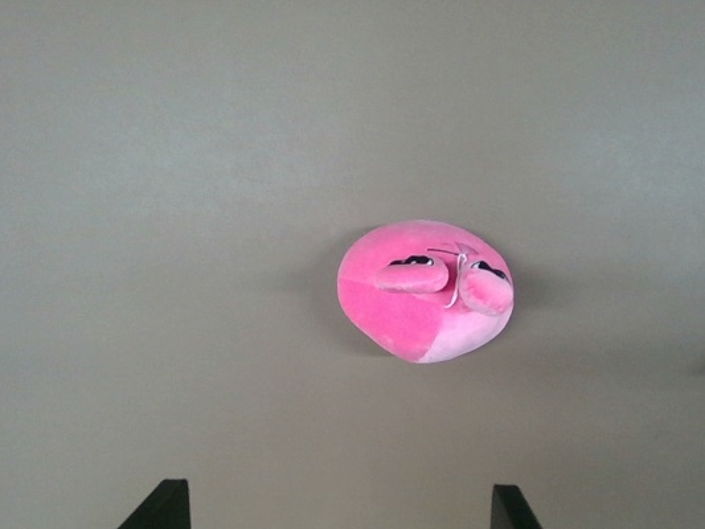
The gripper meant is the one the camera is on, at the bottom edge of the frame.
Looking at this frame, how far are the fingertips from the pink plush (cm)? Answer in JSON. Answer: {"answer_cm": 29.0}
